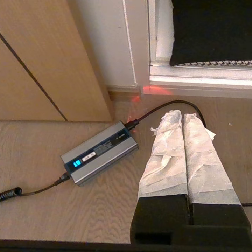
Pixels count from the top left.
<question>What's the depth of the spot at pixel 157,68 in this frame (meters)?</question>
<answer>0.815 meters</answer>
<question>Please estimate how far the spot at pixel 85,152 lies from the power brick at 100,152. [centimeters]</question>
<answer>4.3 centimeters</answer>
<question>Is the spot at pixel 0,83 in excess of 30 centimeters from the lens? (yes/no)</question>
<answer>Yes</answer>
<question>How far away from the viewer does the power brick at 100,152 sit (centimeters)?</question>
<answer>72.5 centimeters</answer>
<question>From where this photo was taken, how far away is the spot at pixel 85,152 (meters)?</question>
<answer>0.729 meters</answer>
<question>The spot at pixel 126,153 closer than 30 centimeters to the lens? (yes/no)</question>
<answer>No</answer>
